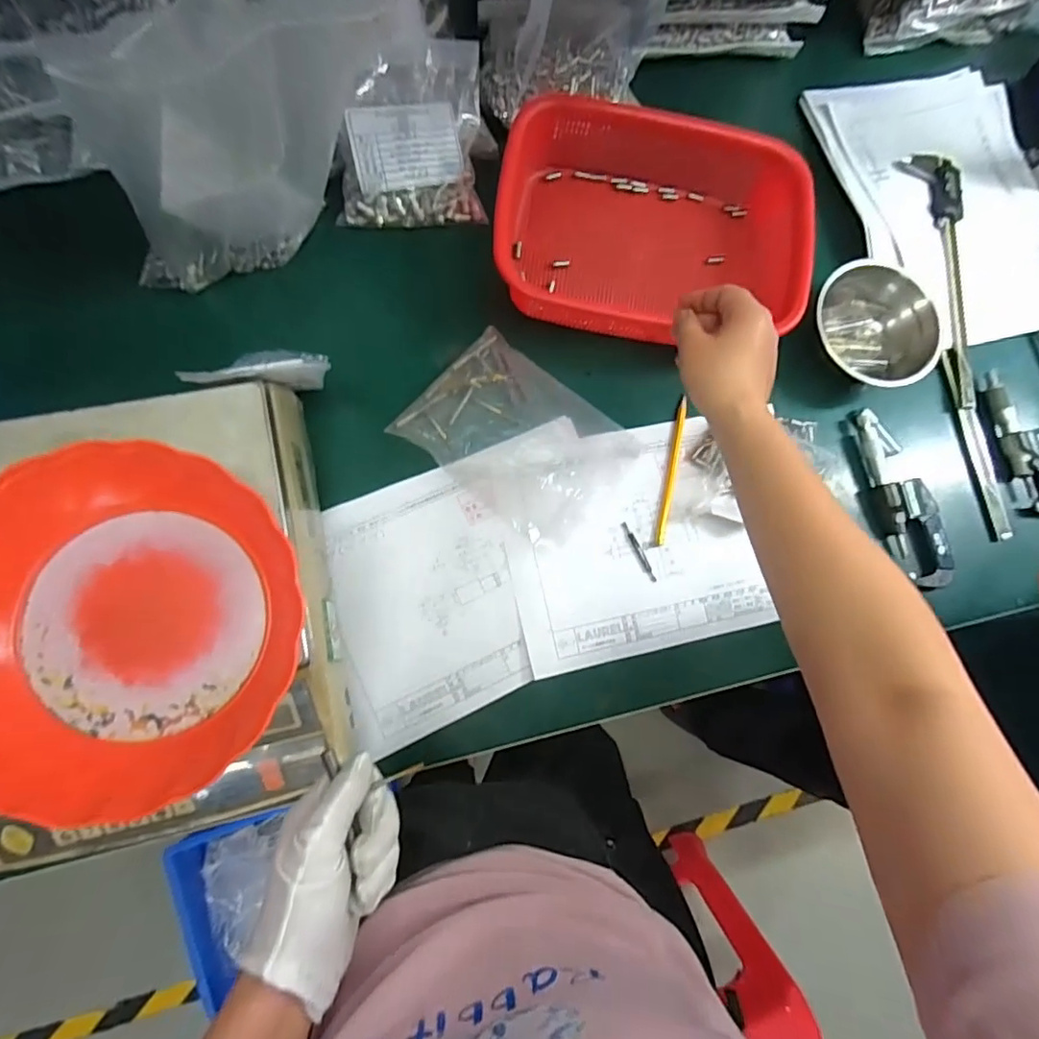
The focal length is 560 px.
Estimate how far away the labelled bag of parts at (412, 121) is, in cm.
53.9
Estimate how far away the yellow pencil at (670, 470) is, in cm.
54.8
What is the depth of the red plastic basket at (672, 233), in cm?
54.7
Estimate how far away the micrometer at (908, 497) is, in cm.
55.8
